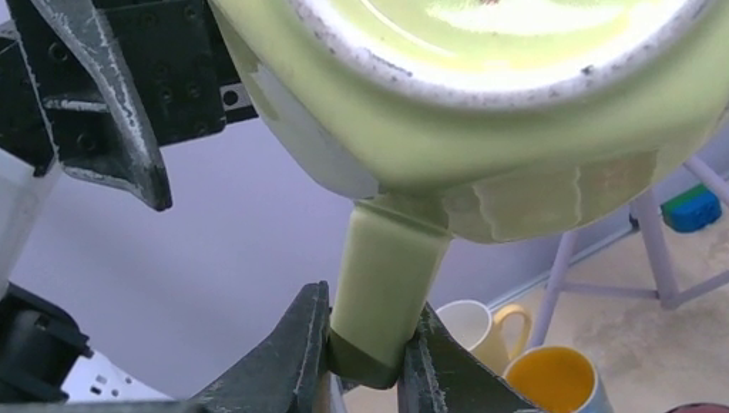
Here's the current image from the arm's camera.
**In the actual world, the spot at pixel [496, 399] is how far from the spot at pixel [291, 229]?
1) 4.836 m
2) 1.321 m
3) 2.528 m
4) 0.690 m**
4) 0.690 m

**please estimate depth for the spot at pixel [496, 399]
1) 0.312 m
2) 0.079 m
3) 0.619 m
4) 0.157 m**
2) 0.079 m

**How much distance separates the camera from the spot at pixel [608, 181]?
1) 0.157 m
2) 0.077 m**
2) 0.077 m

